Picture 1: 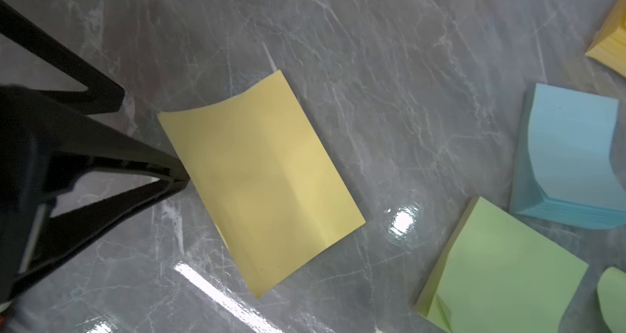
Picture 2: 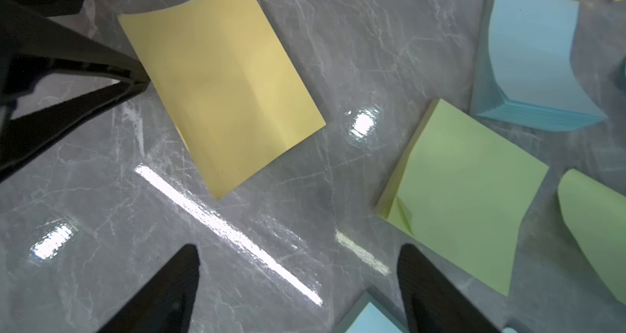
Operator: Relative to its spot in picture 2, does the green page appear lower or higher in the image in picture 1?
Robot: lower
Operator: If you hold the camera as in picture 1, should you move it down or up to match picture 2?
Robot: down
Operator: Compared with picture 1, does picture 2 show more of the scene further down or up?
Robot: down
